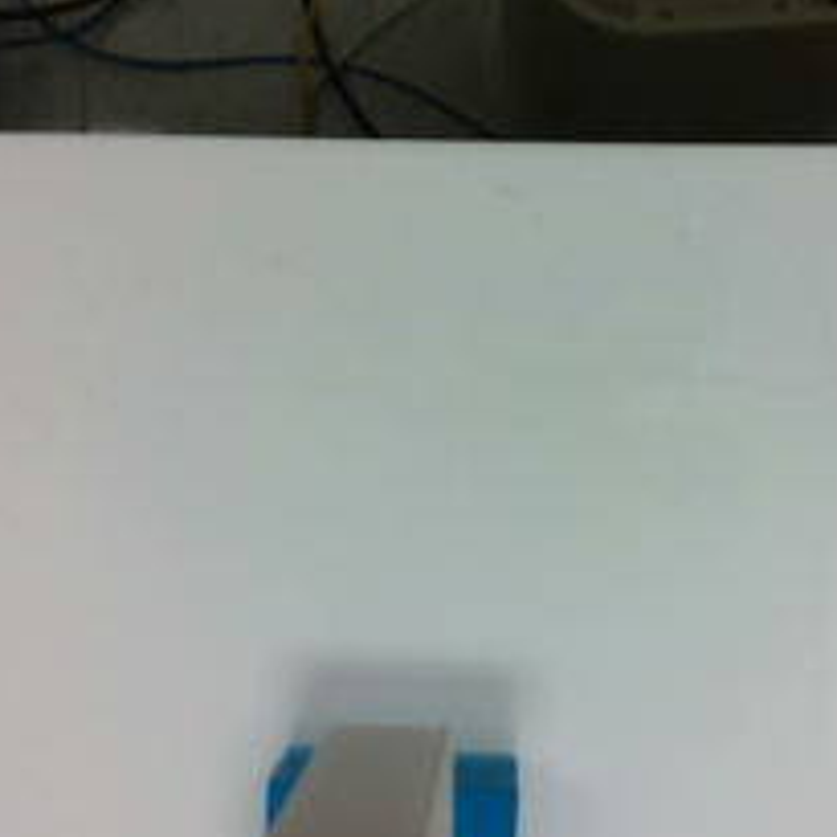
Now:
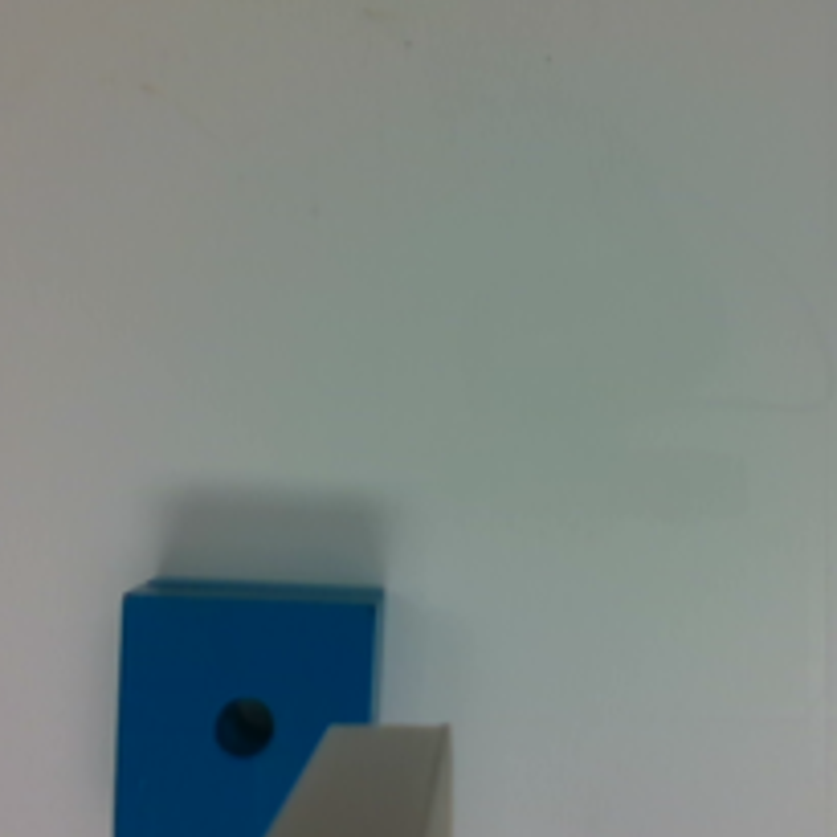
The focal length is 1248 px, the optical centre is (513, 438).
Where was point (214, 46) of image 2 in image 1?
[349, 221]
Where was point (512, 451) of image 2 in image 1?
[643, 620]
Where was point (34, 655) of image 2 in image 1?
[169, 823]
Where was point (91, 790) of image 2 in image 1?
out of view
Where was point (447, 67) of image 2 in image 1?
[580, 241]
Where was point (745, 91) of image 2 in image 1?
out of view
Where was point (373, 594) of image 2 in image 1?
[508, 767]
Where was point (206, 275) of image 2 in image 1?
[340, 447]
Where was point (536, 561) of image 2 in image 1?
[667, 730]
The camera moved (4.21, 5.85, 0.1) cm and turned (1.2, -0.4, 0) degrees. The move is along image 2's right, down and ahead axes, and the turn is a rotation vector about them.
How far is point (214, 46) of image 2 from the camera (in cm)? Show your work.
Match in image 1: (349, 221)
Lens distortion: small
Without the rotation = (349, 221) rotated by (-1.2, 0.4, 0) degrees = (358, 248)
Disparity in y = 248 - 46 = 202 px
Pixels from centre = 248 - 438 = -190 px
Depth = (focal length * move down - pixels from centre * move ahead) / disparity = (1248 * 5.85 - (-190) * 0.1) / 202 = (7300.8 - (-19)) / 202 = 7319.8 / 202 = 36.2 cm
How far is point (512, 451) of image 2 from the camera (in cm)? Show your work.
Match in image 1: (643, 620)
Lens distortion: small
Without the rotation = (643, 620) rotated by (-1.2, 0.4, 0) degrees = (652, 647)
Disparity in y = 647 - 451 = 196 px
Pixels from centre = 647 - 438 = 209 px
Depth = (focal length * move down - pixels from centre * move ahead) / disparity = (1248 * 5.85 - 209 * 0.1) / 196 = (7300.8 - 20.9) / 196 = 7279.9 / 196 = 37.1 cm
